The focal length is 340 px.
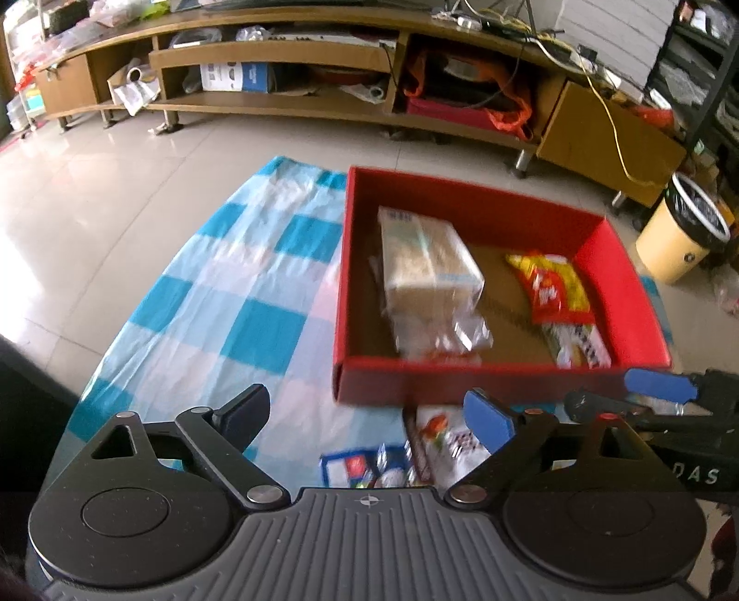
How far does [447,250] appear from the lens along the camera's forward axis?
26.3 cm

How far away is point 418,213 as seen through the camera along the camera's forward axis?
12.41 inches

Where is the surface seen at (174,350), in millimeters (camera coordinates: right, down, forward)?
(-154, 30, 243)

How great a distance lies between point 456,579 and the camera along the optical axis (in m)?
0.04

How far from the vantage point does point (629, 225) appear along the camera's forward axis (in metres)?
0.90

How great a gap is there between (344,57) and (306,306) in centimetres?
67.3

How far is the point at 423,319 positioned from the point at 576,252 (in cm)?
26.0

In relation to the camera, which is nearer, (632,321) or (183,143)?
(632,321)

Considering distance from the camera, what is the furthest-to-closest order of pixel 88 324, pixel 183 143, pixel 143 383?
1. pixel 183 143
2. pixel 88 324
3. pixel 143 383

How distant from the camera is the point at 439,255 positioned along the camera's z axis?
0.25 metres

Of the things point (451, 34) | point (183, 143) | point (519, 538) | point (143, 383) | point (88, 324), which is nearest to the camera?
point (519, 538)

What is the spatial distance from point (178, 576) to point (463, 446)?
21.7 cm

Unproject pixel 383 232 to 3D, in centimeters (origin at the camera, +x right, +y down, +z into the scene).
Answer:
(1.1, -6.2, 26.3)

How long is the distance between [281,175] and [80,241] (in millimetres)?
672

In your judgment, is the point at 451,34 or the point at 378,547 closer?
the point at 378,547

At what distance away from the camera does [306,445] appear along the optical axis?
0.22m

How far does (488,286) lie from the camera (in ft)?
1.03

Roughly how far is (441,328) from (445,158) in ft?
2.74

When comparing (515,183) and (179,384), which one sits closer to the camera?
(179,384)

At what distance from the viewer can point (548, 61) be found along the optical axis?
572 millimetres

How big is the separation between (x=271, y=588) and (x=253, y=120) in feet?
3.80

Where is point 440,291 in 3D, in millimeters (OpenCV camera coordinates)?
(47, -14, 226)

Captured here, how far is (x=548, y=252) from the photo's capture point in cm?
35.2
